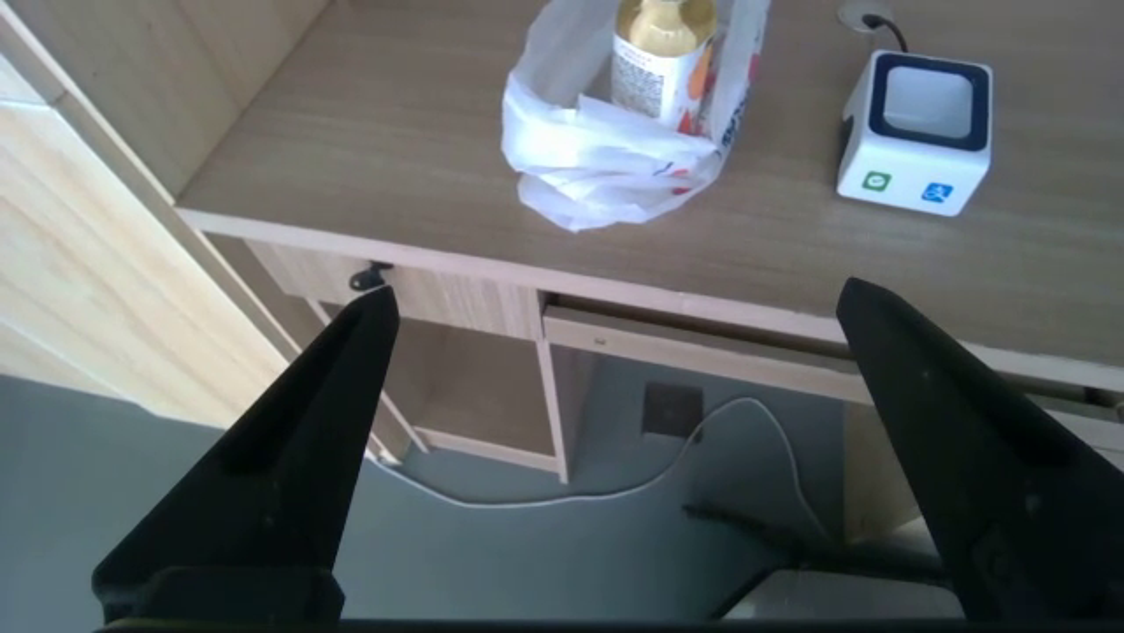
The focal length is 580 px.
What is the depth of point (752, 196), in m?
0.49
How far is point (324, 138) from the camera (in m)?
0.54
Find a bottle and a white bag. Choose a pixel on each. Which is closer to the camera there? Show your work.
Bottle: at (664, 27), depth ~ 38.2 cm
White bag: at (615, 169), depth ~ 43.0 cm
Compare the depths: 38.2 < 43.0
Closer to the camera: bottle
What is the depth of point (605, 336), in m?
0.56
